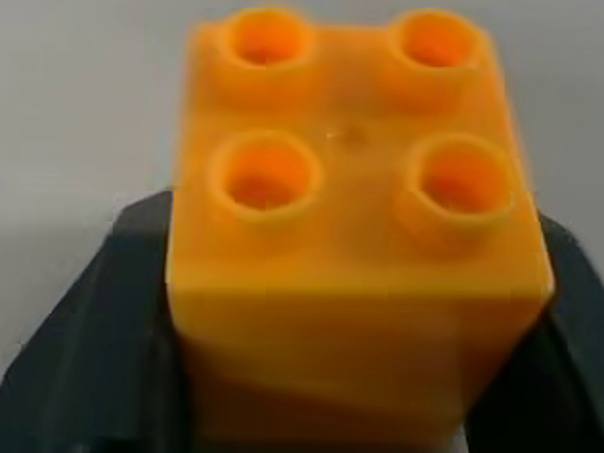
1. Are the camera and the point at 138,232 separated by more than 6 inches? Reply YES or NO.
NO
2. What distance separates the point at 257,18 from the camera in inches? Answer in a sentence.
From the viewpoint of this photo, the point at 257,18 is 3 inches away.
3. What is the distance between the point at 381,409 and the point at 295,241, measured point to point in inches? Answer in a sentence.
The point at 381,409 and the point at 295,241 are 1 inch apart.
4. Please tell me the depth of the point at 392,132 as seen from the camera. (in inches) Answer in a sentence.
The estimated depth of the point at 392,132 from the camera is 3 inches.
